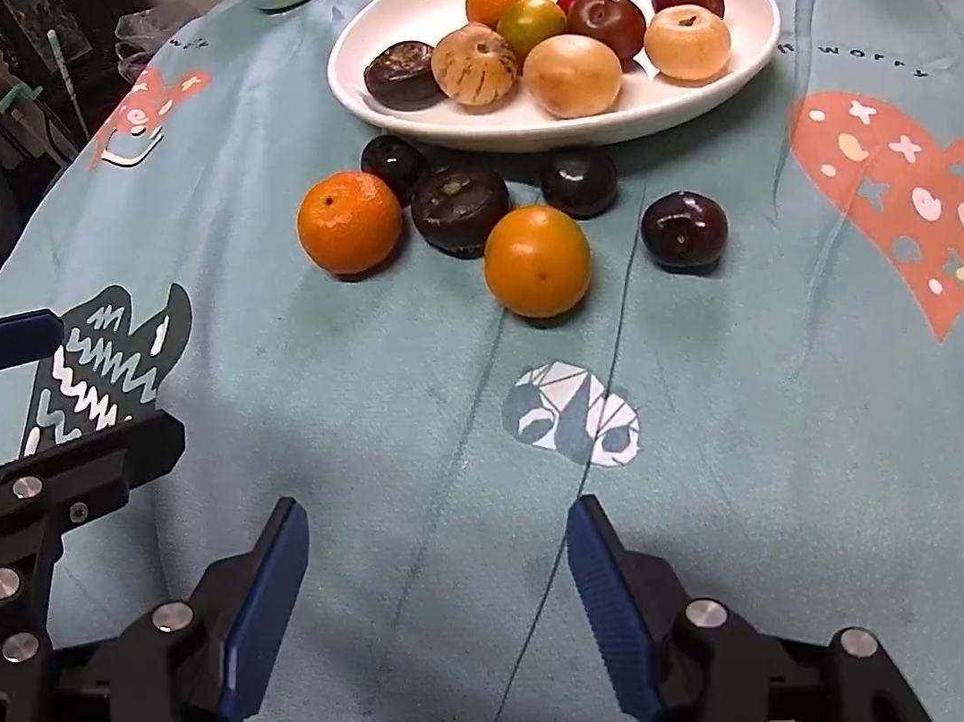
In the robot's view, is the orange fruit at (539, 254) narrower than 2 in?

Yes.

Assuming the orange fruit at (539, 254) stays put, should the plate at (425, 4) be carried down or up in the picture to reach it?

Down.

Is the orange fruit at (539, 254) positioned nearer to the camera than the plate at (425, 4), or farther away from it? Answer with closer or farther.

Closer.

